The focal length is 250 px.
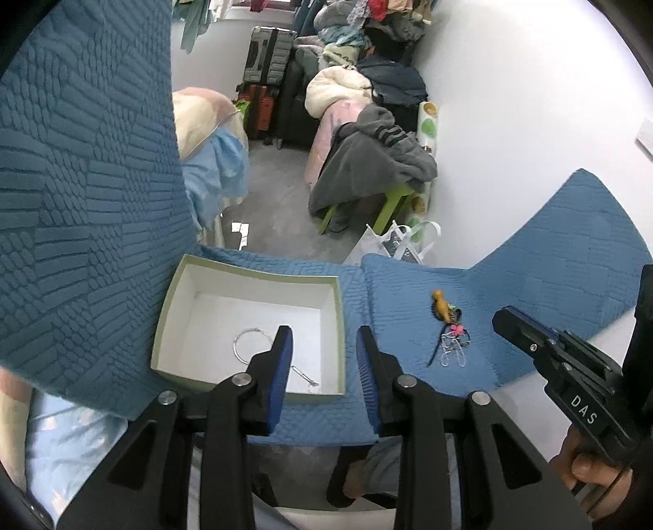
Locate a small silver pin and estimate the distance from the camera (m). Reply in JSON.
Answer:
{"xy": [303, 376], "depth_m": 0.370}

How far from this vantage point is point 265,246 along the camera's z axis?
1.039 meters

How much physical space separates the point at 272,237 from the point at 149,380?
0.891 m

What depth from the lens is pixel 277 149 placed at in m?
1.527

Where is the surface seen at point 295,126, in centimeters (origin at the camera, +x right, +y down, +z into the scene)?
(-17.8, -88.9, 138.8)

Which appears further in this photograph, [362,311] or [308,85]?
[308,85]

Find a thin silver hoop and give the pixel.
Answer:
(249,346)

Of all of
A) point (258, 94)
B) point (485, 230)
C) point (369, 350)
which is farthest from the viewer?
point (258, 94)

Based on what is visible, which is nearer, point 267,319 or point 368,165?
point 267,319

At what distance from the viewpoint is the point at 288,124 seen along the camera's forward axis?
4.518 feet

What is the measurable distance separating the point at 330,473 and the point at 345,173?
3.340 feet

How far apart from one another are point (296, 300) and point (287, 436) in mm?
224

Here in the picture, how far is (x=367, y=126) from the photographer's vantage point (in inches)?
30.76

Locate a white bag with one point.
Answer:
[401, 240]

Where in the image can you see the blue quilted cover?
(82, 204)

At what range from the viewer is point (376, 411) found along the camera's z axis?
2.64 inches

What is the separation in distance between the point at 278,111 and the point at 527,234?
146.7 centimetres

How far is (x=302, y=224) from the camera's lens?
3.832 feet

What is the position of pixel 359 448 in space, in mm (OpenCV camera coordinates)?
(105, 532, 599)

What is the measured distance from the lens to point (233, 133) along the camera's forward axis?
64.8 cm

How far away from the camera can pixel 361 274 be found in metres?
0.531
